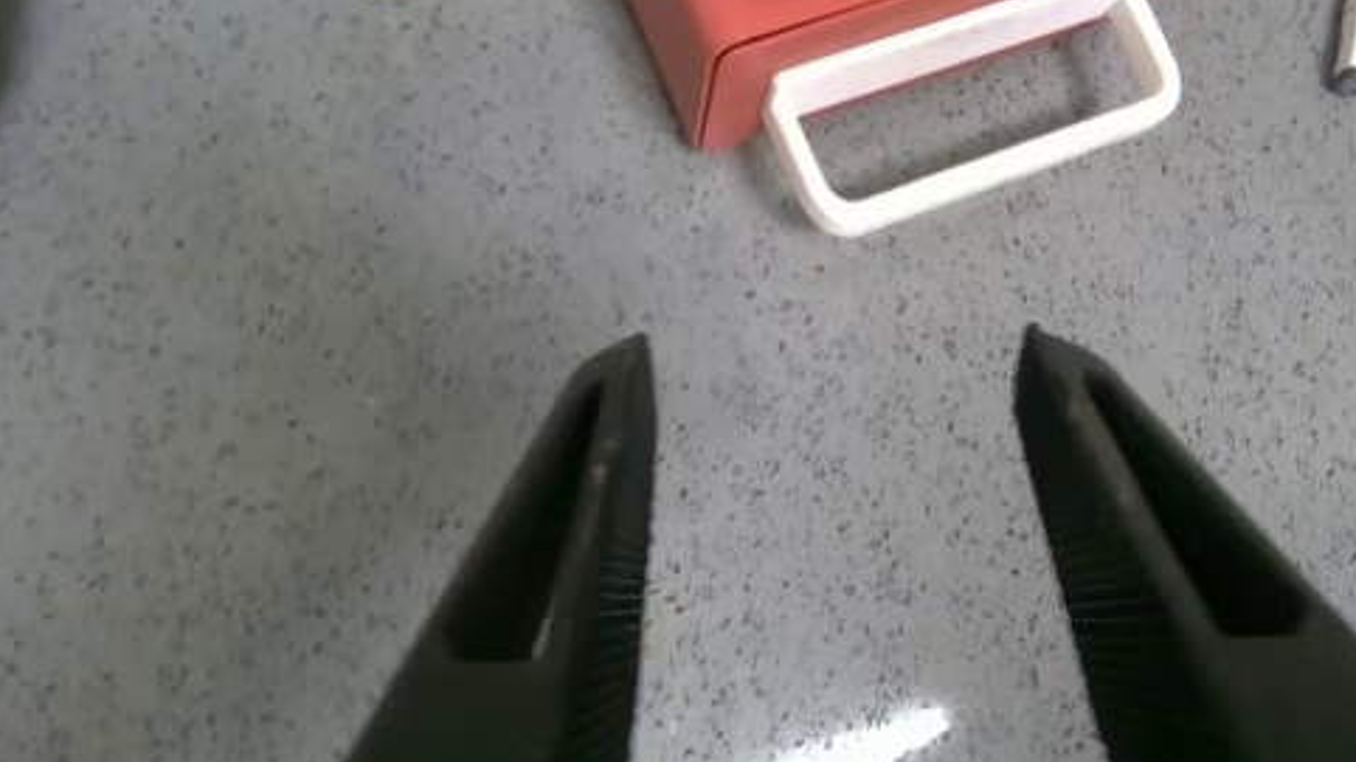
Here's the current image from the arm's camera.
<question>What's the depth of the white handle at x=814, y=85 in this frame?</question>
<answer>~0.297 meters</answer>
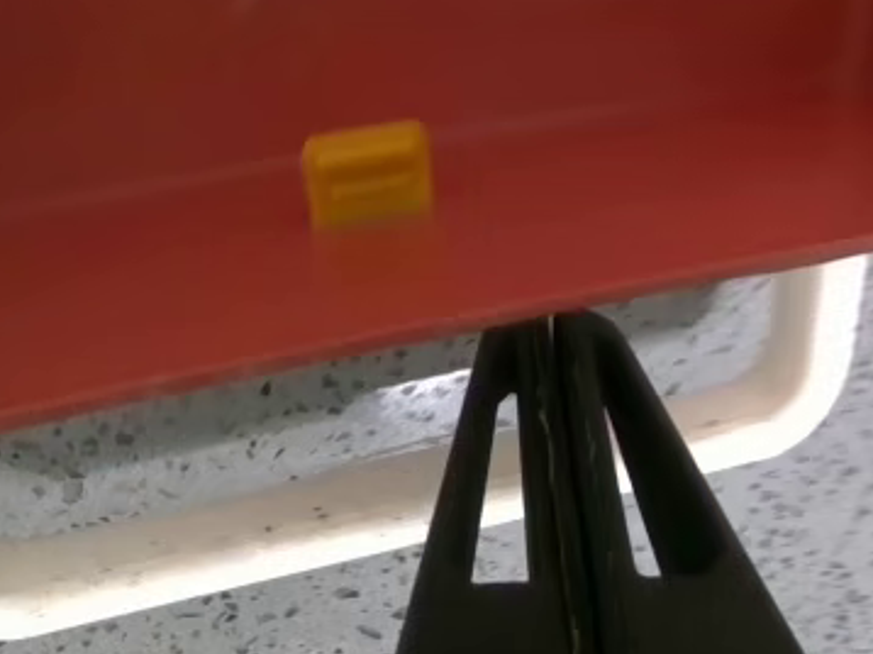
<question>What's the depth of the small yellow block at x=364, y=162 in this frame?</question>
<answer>~0.092 meters</answer>
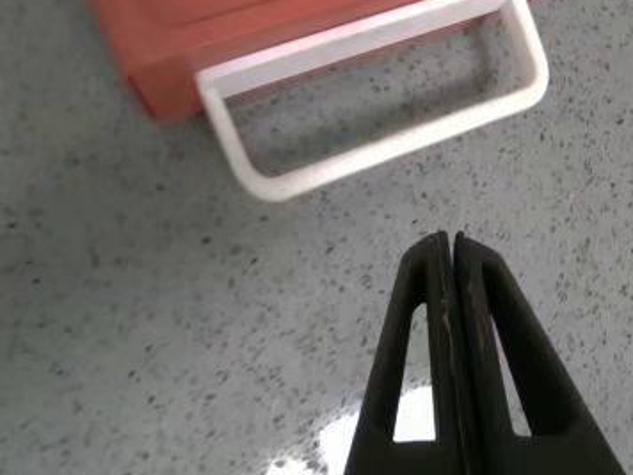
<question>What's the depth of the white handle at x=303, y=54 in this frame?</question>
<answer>~0.221 meters</answer>
